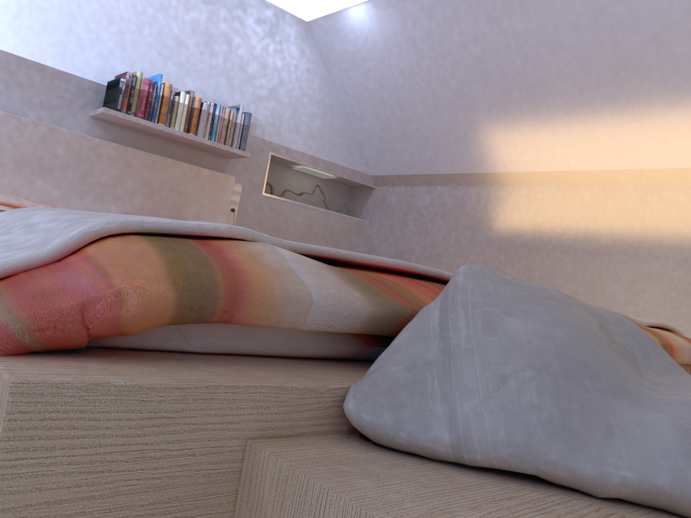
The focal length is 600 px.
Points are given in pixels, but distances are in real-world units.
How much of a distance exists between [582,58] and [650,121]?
0.46m

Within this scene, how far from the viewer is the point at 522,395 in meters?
0.61

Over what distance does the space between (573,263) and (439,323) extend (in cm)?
295

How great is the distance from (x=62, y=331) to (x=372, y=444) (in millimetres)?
325

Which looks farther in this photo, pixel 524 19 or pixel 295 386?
pixel 524 19

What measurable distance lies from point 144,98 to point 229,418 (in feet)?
10.2

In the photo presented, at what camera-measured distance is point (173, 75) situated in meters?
3.62

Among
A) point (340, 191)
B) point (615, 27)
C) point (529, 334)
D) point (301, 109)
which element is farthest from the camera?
point (340, 191)

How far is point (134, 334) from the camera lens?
0.59m

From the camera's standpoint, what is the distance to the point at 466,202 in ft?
13.4

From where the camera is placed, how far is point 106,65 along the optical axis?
11.0 feet

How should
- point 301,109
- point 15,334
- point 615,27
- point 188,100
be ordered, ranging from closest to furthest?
point 15,334
point 615,27
point 188,100
point 301,109

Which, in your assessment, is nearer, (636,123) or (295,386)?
(295,386)

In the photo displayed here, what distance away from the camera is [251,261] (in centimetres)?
71

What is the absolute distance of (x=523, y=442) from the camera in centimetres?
58

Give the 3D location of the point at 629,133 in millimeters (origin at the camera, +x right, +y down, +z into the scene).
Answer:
(1464, -649, 3088)

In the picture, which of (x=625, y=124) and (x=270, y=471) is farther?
(x=625, y=124)

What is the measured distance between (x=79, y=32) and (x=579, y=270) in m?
3.07

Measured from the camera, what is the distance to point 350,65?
417 centimetres

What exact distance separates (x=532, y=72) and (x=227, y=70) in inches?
74.3

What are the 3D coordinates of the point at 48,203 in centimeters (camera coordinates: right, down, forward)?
(-156, -29, 314)

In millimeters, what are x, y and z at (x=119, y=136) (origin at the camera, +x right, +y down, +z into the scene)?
(-1299, -705, 3444)

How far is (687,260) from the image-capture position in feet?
9.79
